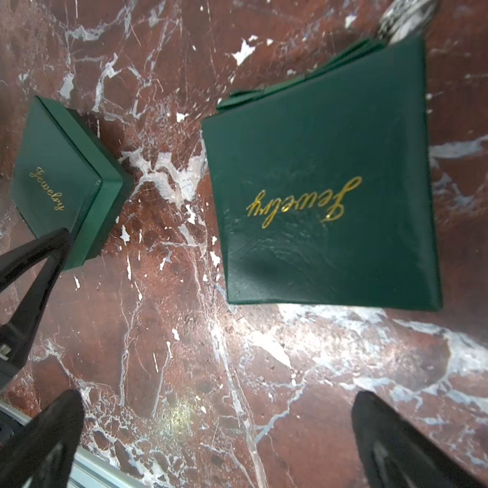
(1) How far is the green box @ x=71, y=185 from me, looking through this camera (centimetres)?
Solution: Around 18.8 centimetres
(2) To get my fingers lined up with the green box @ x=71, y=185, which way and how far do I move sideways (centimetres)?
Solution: Left: 9.9 centimetres
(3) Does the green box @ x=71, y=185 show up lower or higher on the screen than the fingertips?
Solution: Higher
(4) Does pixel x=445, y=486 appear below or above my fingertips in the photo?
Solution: Below
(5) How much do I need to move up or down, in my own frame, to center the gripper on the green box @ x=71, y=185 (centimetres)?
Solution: Up: 3.8 centimetres
